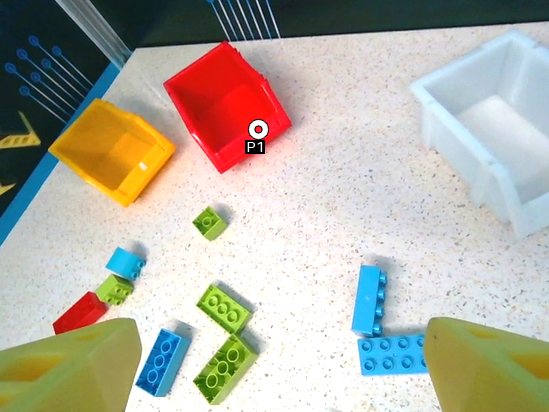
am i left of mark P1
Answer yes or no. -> no
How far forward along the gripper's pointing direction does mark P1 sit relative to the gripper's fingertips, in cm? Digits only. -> 38.5
